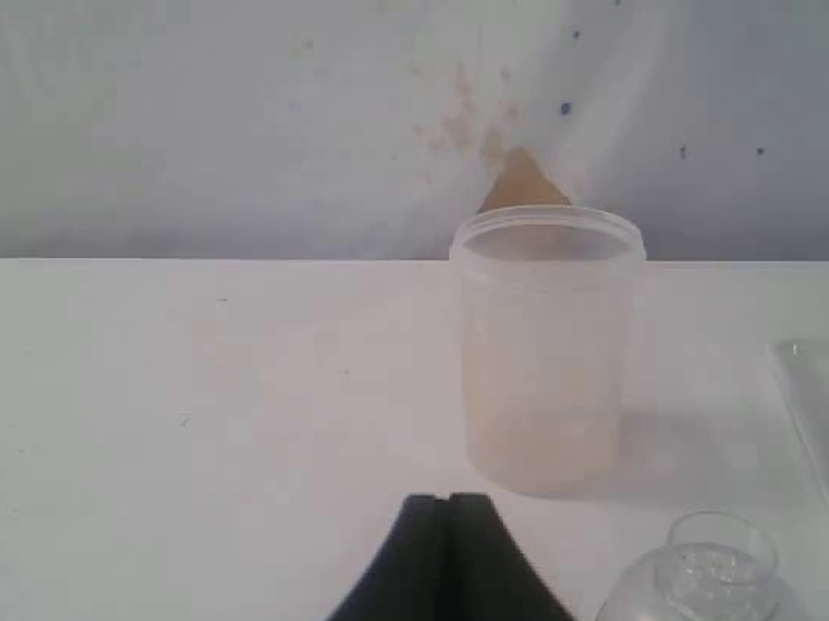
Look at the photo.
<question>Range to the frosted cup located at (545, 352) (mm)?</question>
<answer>About 366 mm.</answer>
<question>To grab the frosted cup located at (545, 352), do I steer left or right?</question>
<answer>Right.</answer>
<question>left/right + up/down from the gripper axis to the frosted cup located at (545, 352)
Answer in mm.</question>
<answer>Right: 52 mm; down: 65 mm.</answer>
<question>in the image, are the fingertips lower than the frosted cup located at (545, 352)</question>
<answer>Yes.</answer>
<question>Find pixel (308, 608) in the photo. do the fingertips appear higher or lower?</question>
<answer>Higher.</answer>
